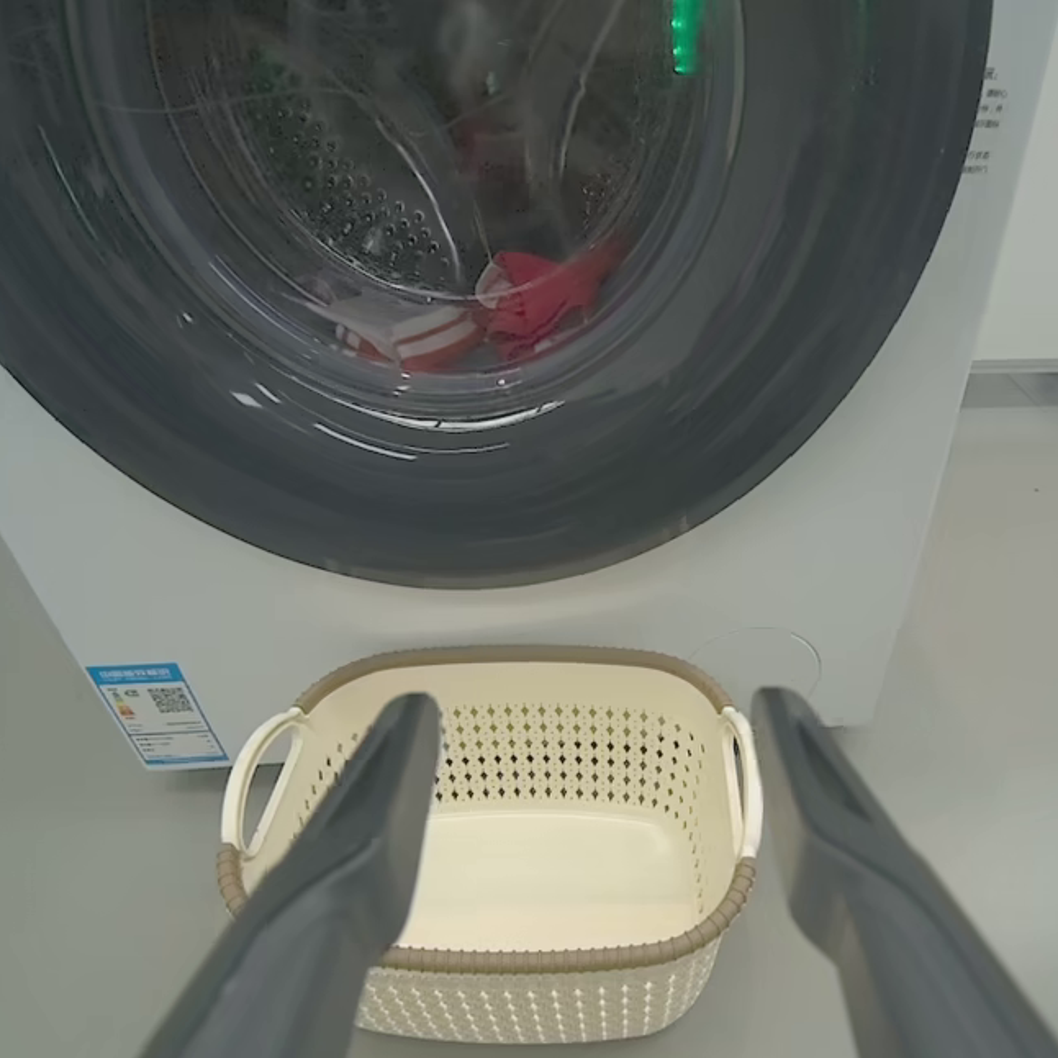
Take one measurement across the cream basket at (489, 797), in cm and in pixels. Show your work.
Actual size ≈ 22.7 cm
Endpoints: (489, 649), (489, 1042)
Apparent size = 1042 - 649 = 393 px
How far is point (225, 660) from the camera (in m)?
0.535
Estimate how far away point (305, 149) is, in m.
0.402
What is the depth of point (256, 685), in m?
0.550
